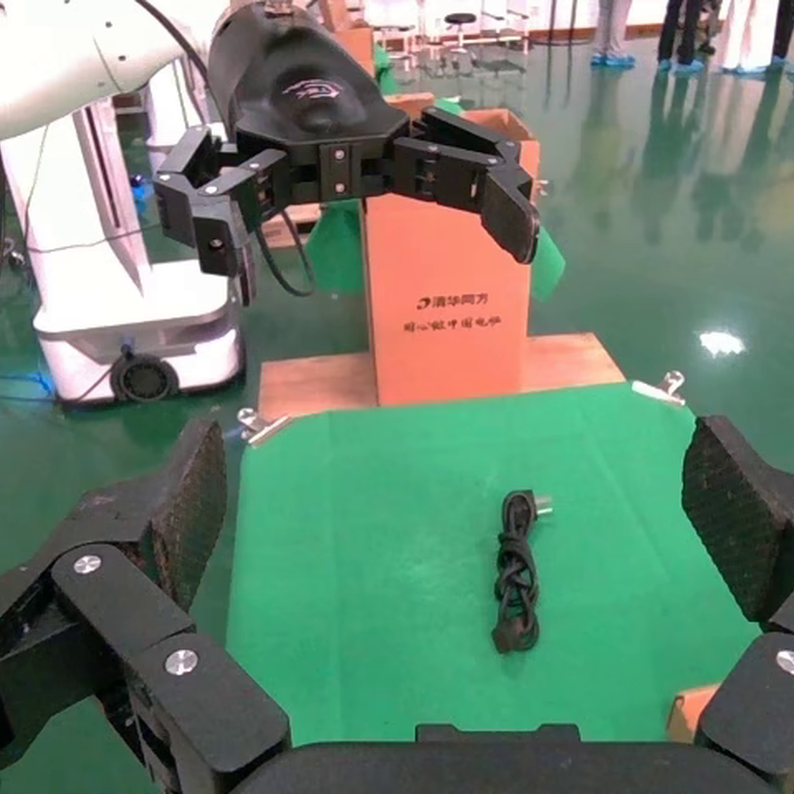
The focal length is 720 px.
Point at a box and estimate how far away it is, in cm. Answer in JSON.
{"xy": [445, 282], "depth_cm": 155.4}
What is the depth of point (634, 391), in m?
0.90
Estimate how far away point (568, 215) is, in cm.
276.5
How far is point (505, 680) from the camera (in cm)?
60.5
